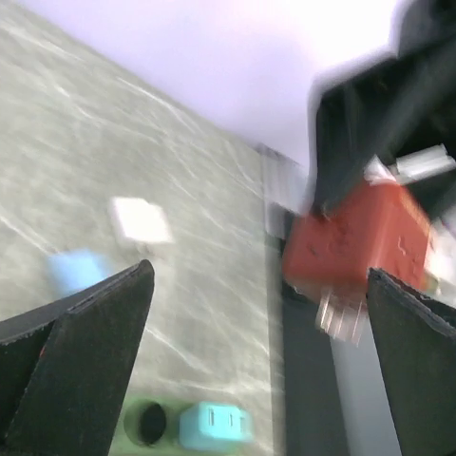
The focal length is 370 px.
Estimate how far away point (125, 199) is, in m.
0.481
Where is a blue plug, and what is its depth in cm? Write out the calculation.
Location: (212, 427)
Opposite edges: (180, 424), (251, 430)
Apparent size = √((251 - 180)² + (430 - 424)²) = 71 px
True size ≈ 6.2 cm
Depth = focal length × true size / apparent size = 370 × 6.2 / 71 = 32.3 cm
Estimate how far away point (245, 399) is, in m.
0.417
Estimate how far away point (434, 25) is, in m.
0.234
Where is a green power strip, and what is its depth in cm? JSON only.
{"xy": [129, 413], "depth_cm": 30.7}
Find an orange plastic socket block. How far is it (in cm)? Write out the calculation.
Location: (379, 228)
Opposite edges: (352, 192), (359, 299)
Apparent size = √((359 - 352)² + (299 - 192)²) = 107 px
True size ≈ 5.3 cm
Depth = focal length × true size / apparent size = 370 × 5.3 / 107 = 18.3 cm
